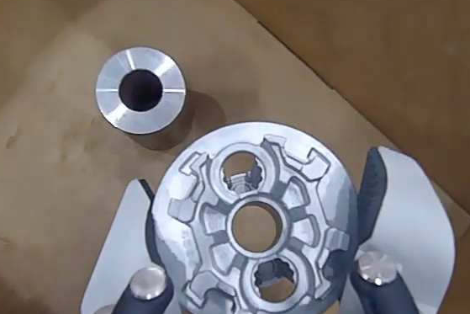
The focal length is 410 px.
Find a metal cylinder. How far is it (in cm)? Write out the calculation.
Pixel: (141, 93)
Edge pixels: (98, 106), (186, 92)
Size in the image = √((186 − 98)² + (106 − 92)²) = 89 px
Real size ≈ 3.7 cm
Distance = focal length × real size ÷ size in the image = 410 × 3.7 ÷ 89 = 17.0 cm
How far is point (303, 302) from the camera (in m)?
0.104
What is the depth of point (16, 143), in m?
0.213
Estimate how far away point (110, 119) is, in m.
0.169
